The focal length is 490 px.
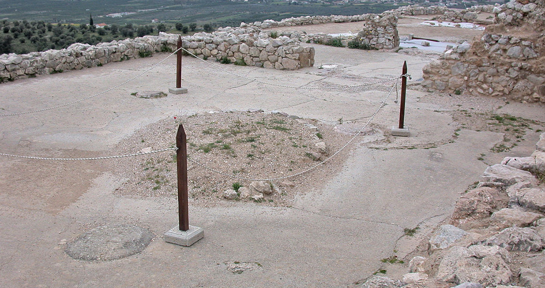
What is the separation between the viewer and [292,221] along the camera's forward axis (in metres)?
5.87

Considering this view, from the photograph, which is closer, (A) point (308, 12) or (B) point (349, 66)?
(B) point (349, 66)

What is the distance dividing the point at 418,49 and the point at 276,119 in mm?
11094

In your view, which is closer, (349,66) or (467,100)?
(467,100)

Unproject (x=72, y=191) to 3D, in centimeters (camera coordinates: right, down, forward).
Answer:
(-268, 64, 651)

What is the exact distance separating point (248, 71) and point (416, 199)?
8.93m

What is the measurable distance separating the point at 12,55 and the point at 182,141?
1009cm

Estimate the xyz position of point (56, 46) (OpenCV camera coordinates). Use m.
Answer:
(-9.90, -4.48, 22.28)

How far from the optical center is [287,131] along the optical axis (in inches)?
339

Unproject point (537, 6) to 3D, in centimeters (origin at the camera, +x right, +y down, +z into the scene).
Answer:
(620, -323, 1138)

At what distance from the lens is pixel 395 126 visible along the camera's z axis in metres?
9.41

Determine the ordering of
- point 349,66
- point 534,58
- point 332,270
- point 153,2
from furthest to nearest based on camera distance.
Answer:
point 153,2, point 349,66, point 534,58, point 332,270

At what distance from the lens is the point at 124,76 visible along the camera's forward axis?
13461 mm

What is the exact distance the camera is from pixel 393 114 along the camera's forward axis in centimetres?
1049

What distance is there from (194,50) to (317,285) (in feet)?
42.1

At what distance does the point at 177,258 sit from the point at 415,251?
97.2 inches

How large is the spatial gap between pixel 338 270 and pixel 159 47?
1305cm

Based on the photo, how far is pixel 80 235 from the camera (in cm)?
533

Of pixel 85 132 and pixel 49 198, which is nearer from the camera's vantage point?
pixel 49 198

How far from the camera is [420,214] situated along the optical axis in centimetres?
612

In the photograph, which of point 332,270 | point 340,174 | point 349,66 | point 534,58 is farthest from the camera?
point 349,66

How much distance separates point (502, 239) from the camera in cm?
412

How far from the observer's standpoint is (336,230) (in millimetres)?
5691
